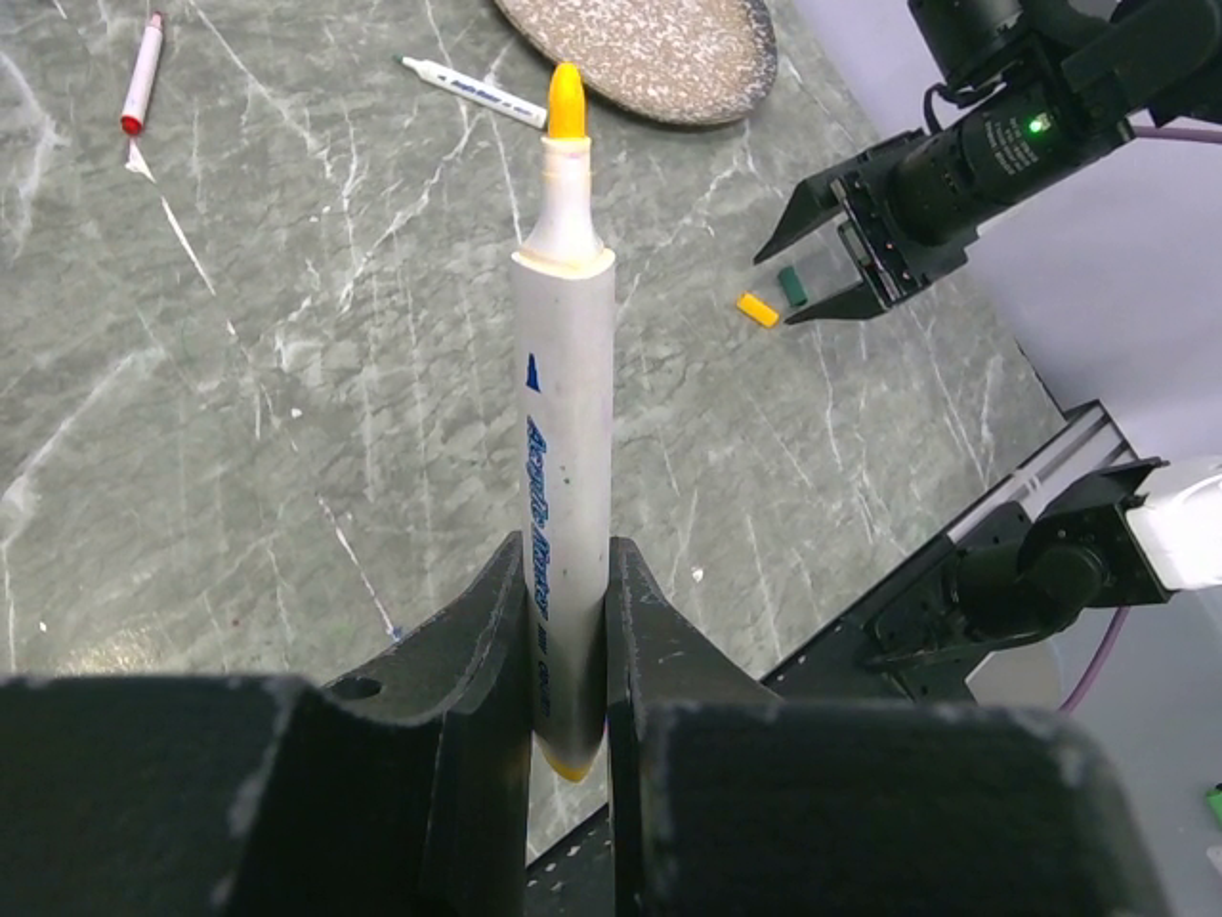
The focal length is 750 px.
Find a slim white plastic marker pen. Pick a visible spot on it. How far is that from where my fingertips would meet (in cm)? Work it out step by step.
Where the fingertips would meet: pixel (578, 552), depth ≈ 14.9 cm
Slim white plastic marker pen: pixel (562, 268), depth ≈ 8.5 cm
Ahead = object depth - fingertip depth = 8.5 - 14.9 = -6.4 cm
Right of the fingertips ≈ 0.1 cm
Down from the fingertips ≈ -4.0 cm
Total distance = sqrt(ahead^2 + right^2 + down^2) = sqrt((-6.4)^2 + 0.1^2 + (-4.0)^2) = 7.5 cm
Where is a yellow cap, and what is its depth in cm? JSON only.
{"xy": [566, 96], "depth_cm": 7.7}
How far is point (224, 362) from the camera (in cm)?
37.9
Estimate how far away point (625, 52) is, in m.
0.57
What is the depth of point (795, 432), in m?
0.53
